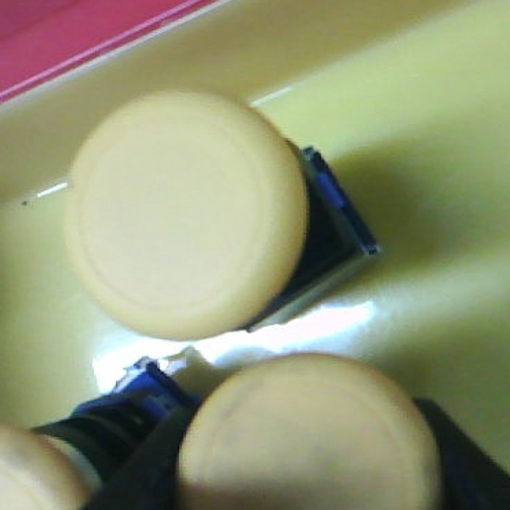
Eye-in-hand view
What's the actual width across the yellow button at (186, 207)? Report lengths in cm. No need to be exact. 4 cm
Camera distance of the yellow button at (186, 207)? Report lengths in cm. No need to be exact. 10 cm
